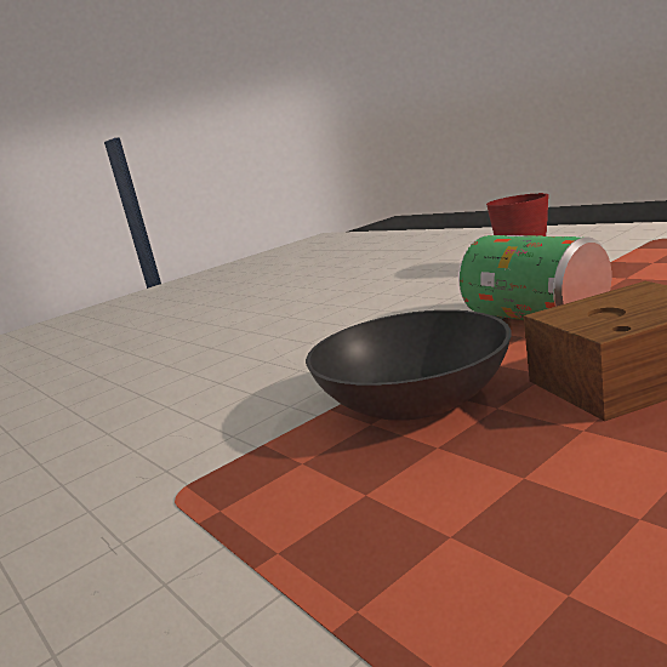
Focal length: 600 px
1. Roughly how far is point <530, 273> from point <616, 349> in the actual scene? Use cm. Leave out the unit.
16
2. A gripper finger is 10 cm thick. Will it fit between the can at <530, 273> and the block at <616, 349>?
no
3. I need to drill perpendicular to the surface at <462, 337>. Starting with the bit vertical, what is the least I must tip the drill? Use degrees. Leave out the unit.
57
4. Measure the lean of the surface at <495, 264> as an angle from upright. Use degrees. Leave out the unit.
34
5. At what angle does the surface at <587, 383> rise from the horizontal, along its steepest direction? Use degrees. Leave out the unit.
90
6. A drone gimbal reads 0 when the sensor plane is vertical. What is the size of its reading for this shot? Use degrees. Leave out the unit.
17
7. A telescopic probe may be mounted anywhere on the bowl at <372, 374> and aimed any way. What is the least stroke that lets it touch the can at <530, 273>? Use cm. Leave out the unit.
7
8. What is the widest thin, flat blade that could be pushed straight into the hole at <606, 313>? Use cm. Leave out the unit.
2
